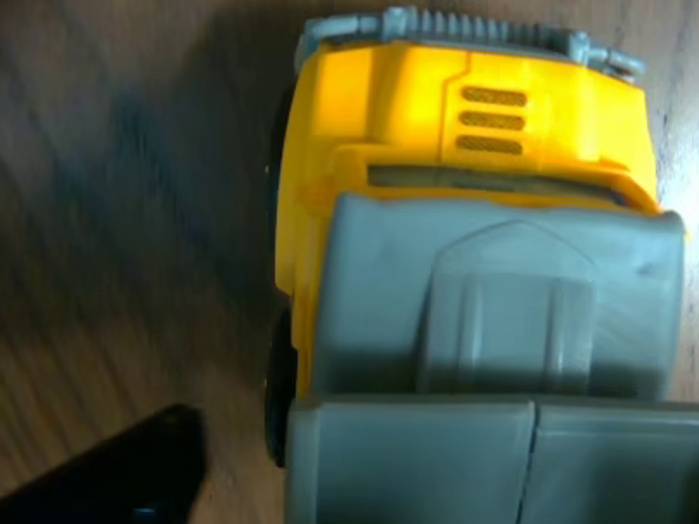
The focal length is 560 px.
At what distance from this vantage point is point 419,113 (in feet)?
0.227

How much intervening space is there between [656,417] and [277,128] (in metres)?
0.086

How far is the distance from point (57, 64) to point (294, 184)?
68 millimetres

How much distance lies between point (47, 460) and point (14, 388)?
20 mm

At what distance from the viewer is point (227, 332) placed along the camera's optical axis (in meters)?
0.133

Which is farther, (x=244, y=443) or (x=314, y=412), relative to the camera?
(x=244, y=443)

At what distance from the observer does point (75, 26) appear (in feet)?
0.371

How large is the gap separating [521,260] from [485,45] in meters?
0.033

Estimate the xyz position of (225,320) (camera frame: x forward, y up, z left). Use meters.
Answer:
(0.132, -0.013, 0.027)

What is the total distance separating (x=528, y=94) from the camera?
0.222 feet

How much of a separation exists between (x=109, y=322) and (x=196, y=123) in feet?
0.162

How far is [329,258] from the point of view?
58mm

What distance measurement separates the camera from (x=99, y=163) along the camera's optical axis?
0.121 meters

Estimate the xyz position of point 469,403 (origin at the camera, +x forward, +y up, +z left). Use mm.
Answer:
(54, -14, -12)

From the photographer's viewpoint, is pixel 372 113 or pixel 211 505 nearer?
pixel 372 113

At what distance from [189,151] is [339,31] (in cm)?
5.1

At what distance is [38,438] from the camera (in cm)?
14.4

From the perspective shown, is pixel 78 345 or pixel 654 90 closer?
pixel 654 90

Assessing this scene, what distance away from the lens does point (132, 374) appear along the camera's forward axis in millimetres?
137

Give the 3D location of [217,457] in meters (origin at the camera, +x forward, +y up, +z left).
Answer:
(0.144, -0.048, 0.032)

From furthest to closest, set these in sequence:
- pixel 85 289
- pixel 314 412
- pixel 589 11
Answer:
pixel 85 289, pixel 589 11, pixel 314 412

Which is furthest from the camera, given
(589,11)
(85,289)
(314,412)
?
(85,289)

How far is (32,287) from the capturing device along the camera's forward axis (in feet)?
0.431
